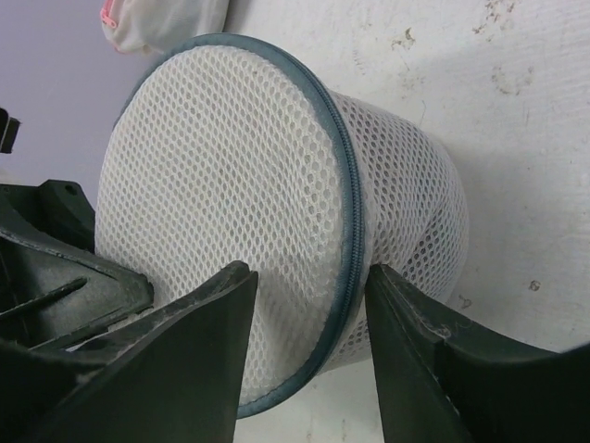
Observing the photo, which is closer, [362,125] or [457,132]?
[362,125]

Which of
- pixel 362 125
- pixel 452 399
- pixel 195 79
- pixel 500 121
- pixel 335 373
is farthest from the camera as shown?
pixel 335 373

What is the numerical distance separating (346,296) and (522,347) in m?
0.059

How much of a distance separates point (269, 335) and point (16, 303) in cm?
14.2

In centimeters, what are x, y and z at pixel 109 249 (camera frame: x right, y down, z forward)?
(-9.3, 1.4, 20.6)

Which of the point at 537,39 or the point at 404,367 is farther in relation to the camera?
the point at 537,39

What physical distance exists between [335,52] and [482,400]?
333mm

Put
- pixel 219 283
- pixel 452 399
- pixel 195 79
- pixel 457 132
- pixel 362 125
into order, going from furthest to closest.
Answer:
pixel 457 132
pixel 195 79
pixel 362 125
pixel 219 283
pixel 452 399

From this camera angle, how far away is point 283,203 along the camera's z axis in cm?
13.9

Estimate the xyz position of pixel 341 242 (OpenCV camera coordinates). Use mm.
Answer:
(14, 6, 124)

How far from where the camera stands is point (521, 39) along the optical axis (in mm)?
211

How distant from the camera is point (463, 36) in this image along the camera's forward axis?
9.48 inches

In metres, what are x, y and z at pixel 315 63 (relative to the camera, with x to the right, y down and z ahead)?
(0.019, -0.142, 0.359)

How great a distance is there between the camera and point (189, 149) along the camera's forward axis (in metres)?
0.168

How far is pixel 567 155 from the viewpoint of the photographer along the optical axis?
0.184 m

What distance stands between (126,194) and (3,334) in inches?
3.50

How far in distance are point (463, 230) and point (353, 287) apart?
0.317 ft

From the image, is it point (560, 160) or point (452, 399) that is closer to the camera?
point (452, 399)

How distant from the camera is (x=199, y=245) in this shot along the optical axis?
16.7 centimetres

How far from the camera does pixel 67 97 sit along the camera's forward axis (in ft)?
2.154

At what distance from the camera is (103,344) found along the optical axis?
75 mm

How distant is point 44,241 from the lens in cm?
20.1

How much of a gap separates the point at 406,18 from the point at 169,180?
0.693 ft
